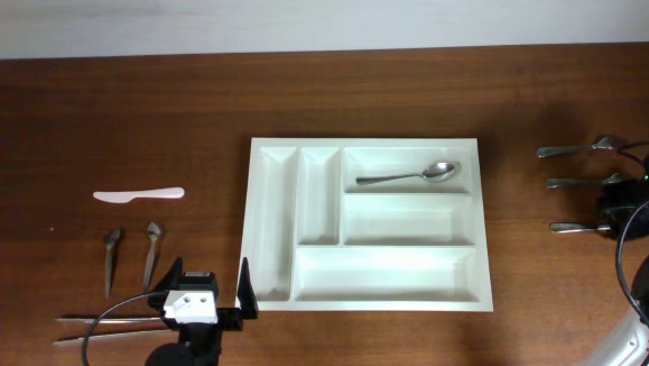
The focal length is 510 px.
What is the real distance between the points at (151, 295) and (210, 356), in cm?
11.7
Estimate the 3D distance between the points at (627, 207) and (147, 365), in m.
0.746
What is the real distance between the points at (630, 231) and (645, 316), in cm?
34.0
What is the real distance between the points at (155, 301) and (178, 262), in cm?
7.7
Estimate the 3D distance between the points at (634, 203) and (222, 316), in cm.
66.0
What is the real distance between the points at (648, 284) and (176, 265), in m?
0.608
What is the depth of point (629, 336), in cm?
58.3
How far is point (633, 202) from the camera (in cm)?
82.4
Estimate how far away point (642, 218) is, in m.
0.833
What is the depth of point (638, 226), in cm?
85.8
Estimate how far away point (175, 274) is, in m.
0.756
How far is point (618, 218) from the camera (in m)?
0.862
